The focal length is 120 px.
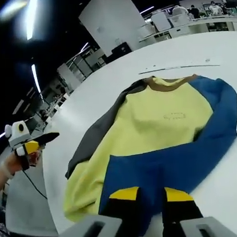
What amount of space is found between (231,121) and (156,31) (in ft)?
8.160

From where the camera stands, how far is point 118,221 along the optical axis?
0.167 ft

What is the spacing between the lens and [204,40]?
0.381 m

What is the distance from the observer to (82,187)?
16.9 cm

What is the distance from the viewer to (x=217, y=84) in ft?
0.469

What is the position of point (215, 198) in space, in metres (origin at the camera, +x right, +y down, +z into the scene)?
(0.089, 0.078, 0.068)

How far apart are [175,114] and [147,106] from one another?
73 millimetres

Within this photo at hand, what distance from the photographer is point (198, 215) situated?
44mm

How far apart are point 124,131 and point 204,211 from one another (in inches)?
7.22

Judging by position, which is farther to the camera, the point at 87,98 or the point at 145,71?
the point at 87,98

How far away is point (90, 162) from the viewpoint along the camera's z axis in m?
0.197

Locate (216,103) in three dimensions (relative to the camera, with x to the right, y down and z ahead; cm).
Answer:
(13.4, -2.6, 12.7)

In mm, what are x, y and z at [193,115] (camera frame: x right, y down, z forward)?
(103, -7, 145)

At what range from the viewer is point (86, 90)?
90.4 centimetres

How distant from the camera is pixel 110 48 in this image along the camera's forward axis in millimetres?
2617

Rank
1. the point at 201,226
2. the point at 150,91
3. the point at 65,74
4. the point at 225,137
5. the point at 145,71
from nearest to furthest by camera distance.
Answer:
the point at 201,226 < the point at 225,137 < the point at 150,91 < the point at 145,71 < the point at 65,74

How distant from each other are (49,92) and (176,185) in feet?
19.707

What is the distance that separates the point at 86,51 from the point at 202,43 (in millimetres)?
5451

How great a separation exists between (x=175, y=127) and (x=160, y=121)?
0.107 feet

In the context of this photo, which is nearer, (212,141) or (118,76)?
(212,141)

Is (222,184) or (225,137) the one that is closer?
(222,184)

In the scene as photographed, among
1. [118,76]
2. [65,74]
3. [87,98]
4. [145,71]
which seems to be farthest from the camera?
[65,74]

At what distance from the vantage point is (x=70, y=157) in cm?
32.5
